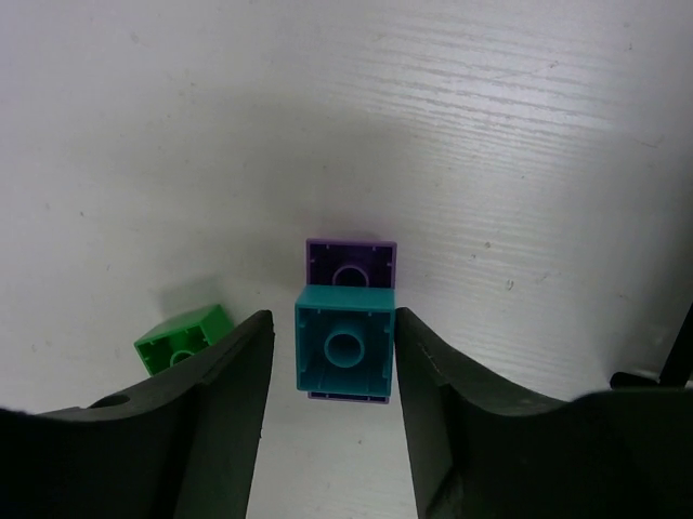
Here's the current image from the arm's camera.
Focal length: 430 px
How far away from the viewer does the spot at 505,260 sit?
a: 31 cm b: 17 cm
b: 17 cm
How far away from the viewer does the spot at 429,135 sit?
a: 5 cm b: 16 cm c: 8 cm
b: 16 cm
How far away from the viewer does the spot at 597,147 sit?
a: 7 cm b: 68 cm c: 15 cm d: 32 cm
c: 15 cm
How far away from the viewer does the spot at 205,501 sit?
a: 11 cm b: 8 cm
b: 8 cm
How far away from the viewer does the spot at 416,26 sit?
a: 2 cm b: 4 cm c: 15 cm d: 8 cm
c: 15 cm
How far away from the viewer does the spot at 22,71 sit?
a: 9 cm b: 29 cm c: 51 cm d: 16 cm
d: 16 cm
